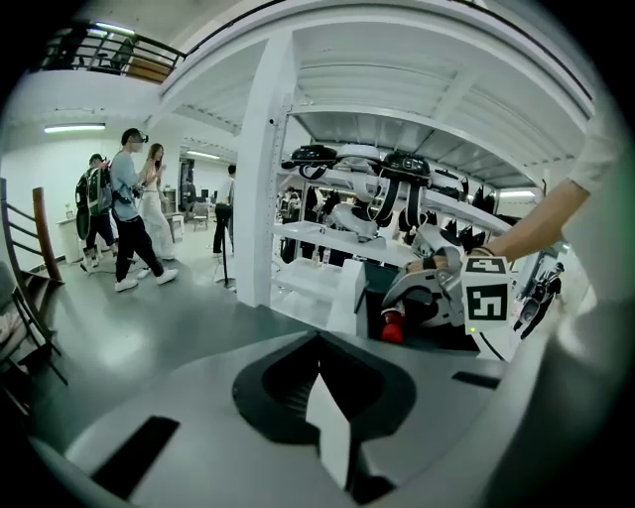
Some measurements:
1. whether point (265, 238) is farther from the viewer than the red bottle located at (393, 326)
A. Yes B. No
A. Yes
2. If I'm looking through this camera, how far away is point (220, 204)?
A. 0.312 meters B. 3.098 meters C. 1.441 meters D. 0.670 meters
C. 1.441 meters
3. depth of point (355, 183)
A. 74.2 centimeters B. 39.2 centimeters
A. 74.2 centimeters
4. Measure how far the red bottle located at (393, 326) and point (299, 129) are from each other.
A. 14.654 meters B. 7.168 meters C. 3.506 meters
C. 3.506 meters
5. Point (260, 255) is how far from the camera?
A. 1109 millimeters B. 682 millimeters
A. 1109 millimeters
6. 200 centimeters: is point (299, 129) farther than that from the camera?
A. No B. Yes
B. Yes
